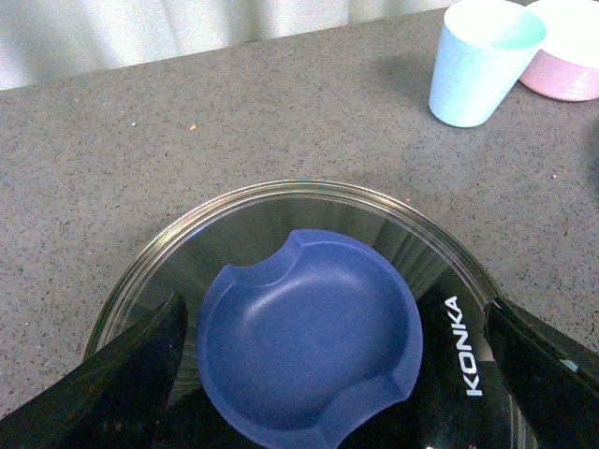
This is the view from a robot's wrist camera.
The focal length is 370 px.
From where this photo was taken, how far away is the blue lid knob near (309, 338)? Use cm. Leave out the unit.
10.1
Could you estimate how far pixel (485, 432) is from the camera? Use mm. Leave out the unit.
110
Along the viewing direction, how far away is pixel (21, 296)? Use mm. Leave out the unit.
243
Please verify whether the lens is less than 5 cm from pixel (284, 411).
Nope
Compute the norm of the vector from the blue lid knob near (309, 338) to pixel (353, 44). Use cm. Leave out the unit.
39.6
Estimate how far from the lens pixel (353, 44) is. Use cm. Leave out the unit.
41.4
